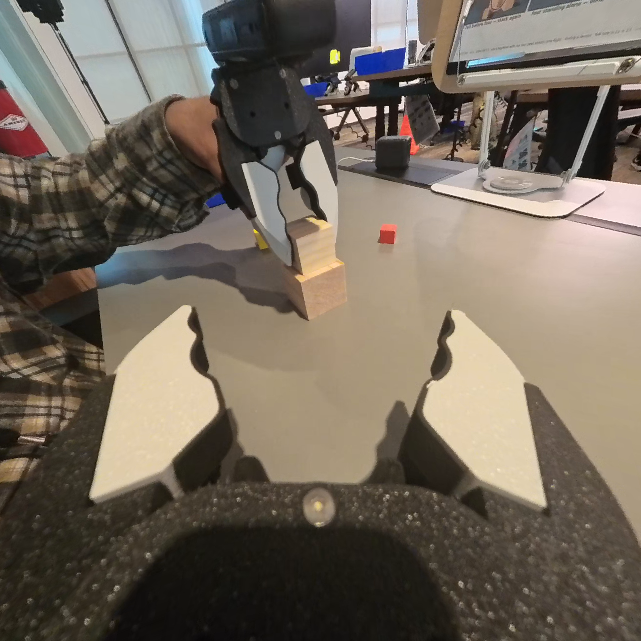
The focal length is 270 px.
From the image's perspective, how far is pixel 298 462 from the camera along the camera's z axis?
0.604 feet

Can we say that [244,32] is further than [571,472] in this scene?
Yes

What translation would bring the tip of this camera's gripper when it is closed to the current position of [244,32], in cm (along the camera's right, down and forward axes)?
(-4.2, -15.2, 0.7)

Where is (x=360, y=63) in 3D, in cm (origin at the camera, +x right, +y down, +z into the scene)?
(27.8, -180.6, 189.1)

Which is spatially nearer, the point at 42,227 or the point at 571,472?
the point at 571,472

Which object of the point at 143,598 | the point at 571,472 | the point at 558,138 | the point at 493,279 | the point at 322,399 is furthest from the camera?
the point at 558,138

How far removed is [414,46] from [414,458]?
4.695 metres

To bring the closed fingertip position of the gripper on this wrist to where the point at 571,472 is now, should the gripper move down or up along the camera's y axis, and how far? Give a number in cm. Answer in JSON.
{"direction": "down", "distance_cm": 4.3}

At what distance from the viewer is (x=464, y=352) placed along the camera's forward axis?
93 mm

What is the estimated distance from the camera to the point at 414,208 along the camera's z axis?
18.42 inches

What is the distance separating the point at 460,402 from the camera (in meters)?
0.075

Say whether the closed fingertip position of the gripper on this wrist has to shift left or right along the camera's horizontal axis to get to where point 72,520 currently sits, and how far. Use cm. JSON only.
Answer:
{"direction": "left", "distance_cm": 4.6}

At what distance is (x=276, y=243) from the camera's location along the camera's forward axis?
0.245m

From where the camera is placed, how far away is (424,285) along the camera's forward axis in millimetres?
308

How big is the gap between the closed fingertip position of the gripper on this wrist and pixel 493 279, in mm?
252

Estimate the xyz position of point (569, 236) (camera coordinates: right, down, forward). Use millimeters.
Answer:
(317, -107, 343)

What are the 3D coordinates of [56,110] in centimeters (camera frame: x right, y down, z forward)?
(-326.5, -259.3, 332.3)

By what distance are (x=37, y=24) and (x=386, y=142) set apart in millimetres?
4912

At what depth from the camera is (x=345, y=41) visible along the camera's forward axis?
3.757 m

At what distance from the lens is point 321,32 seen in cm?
14.2

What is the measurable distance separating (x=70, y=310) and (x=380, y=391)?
0.540m

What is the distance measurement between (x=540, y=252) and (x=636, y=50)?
221 millimetres

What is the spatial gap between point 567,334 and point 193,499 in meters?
0.300

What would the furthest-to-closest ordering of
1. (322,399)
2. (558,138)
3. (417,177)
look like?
(558,138) > (417,177) > (322,399)

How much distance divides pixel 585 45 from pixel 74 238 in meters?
0.640

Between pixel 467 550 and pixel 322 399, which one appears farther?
pixel 322 399

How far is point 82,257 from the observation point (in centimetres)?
35.3
